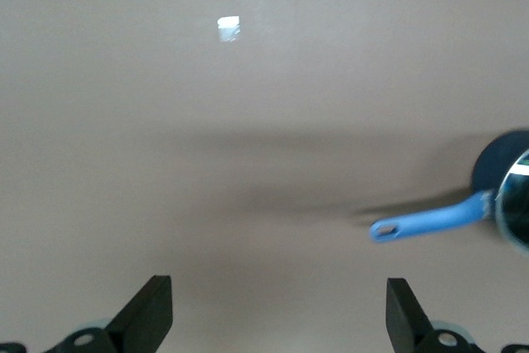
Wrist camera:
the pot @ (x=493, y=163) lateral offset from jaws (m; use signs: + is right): +0.275
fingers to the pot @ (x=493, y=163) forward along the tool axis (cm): 34.4
